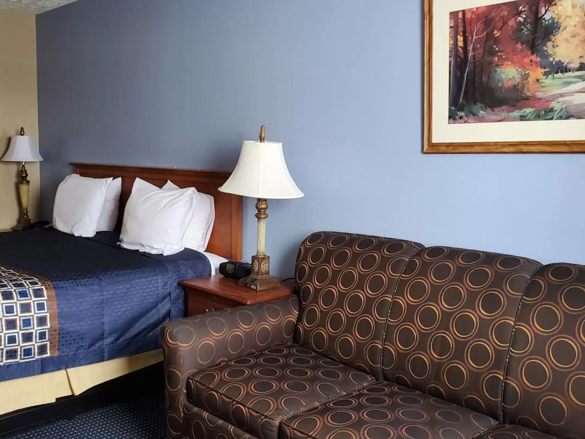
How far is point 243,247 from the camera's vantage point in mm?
3224

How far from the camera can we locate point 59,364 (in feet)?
8.51

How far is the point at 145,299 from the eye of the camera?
2836 millimetres

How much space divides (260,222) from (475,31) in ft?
4.19

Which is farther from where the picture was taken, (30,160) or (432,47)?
(30,160)

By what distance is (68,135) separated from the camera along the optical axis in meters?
4.69

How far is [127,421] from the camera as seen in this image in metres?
2.74

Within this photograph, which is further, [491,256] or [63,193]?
[63,193]

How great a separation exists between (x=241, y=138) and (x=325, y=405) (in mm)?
1729

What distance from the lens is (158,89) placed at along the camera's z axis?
12.2 feet

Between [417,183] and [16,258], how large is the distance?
2141mm

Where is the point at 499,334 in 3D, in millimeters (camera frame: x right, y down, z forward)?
(680, 377, 1893)

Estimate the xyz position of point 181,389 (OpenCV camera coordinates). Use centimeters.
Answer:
(-41, 63, 217)

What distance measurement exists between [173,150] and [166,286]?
1067 millimetres

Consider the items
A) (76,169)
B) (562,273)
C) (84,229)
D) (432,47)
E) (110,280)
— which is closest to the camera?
(562,273)

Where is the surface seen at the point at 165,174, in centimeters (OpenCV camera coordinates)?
(-80, -29, 366)

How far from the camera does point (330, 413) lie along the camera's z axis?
181 centimetres

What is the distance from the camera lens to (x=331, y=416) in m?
1.79

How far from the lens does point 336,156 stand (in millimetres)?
2739

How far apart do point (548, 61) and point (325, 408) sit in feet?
4.71

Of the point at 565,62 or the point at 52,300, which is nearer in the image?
the point at 565,62

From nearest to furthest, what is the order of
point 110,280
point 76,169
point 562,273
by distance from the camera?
point 562,273, point 110,280, point 76,169

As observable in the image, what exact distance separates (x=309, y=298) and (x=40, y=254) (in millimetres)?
1633
